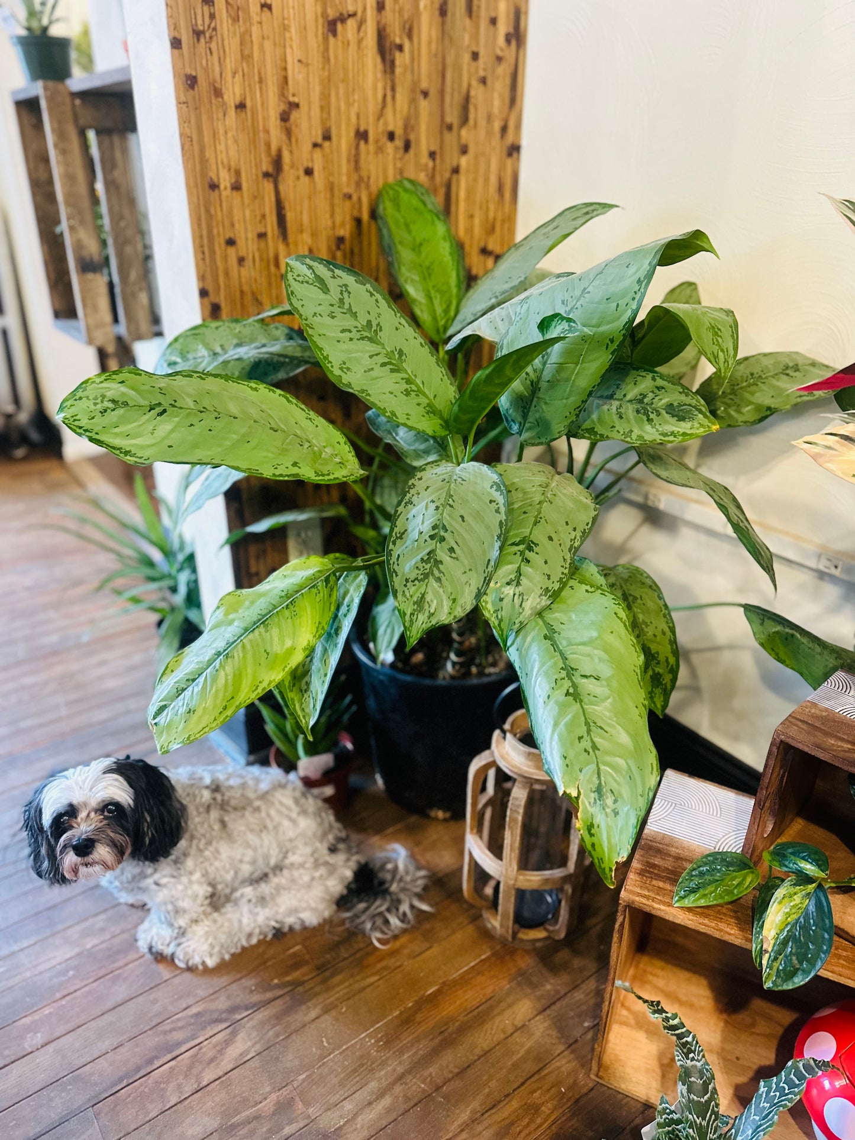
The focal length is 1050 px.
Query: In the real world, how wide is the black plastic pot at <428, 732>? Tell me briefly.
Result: 0.29 m
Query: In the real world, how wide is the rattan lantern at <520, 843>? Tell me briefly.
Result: 0.15 m
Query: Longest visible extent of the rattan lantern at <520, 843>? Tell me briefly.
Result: Roughly 0.30 m.
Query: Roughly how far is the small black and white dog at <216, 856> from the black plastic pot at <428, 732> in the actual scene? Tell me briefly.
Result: Roughly 0.33 m in a straight line.
